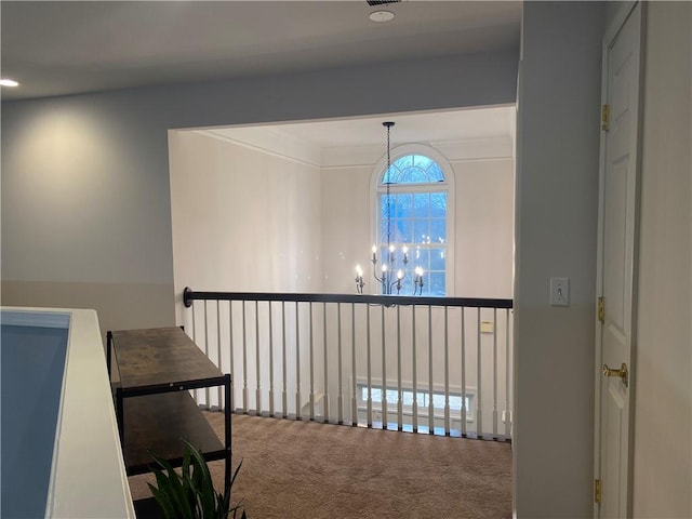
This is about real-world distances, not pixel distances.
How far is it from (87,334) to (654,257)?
2031 mm

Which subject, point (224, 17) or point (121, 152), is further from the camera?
point (121, 152)

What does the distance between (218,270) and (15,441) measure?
2210 mm

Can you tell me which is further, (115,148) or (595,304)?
(115,148)

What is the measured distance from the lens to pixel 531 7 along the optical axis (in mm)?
1981

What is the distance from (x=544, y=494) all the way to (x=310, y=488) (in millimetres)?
1214

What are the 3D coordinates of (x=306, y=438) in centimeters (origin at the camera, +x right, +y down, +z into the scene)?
(-26, 118, 341)

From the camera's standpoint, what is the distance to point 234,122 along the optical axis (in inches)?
145

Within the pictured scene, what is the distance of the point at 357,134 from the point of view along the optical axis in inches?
256

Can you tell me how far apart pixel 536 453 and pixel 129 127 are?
11.6 feet

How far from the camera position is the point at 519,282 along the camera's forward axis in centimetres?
206

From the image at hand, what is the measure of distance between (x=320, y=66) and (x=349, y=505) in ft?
8.53

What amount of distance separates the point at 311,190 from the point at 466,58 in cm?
424

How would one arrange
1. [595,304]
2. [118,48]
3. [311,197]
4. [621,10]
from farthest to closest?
[311,197] → [118,48] → [595,304] → [621,10]

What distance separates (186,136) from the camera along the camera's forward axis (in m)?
4.21

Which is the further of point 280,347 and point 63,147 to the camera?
point 280,347

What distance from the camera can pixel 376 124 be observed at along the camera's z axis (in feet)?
19.5

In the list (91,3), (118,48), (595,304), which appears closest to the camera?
(595,304)

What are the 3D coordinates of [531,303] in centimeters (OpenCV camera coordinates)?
(73, 17, 205)

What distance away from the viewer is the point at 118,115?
13.0 feet

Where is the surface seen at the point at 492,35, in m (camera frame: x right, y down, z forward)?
(0.80, -1.22, 2.83)

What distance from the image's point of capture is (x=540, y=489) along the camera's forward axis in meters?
2.11

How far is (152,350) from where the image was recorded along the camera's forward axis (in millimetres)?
2420
